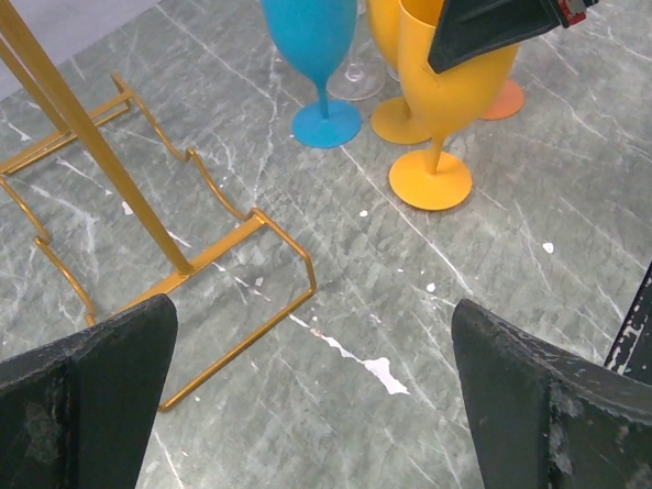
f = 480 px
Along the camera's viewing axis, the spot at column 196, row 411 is 33.9 cm out.
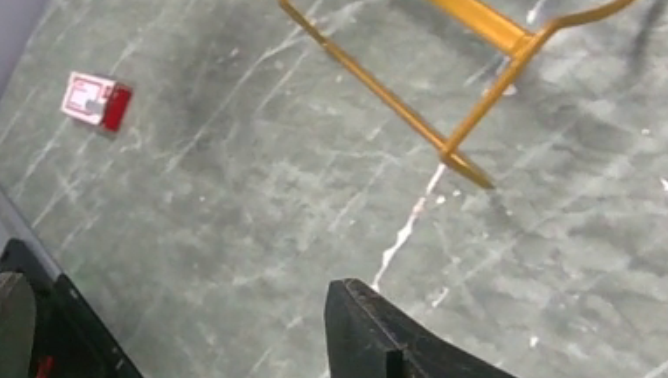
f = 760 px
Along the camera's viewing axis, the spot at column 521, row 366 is 33.2 cm out.
